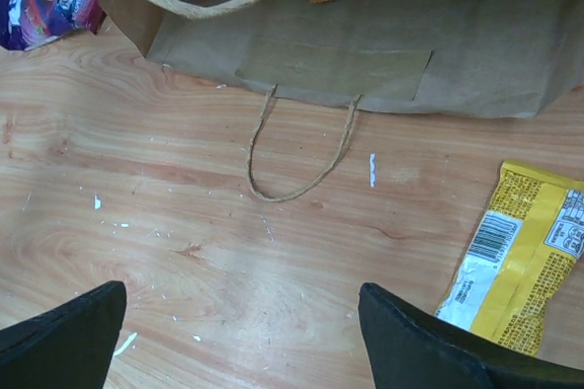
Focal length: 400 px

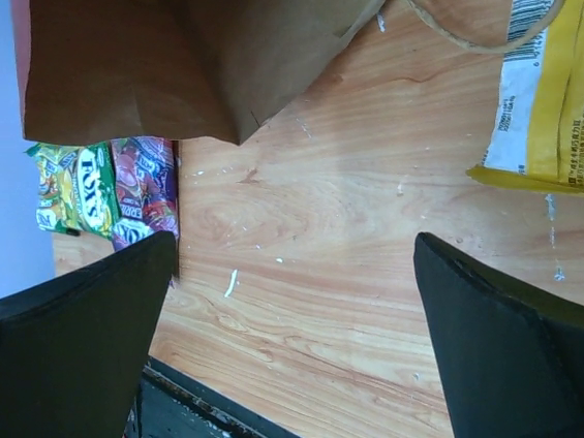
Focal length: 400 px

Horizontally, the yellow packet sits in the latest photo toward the right.
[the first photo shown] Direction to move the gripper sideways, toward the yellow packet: right.
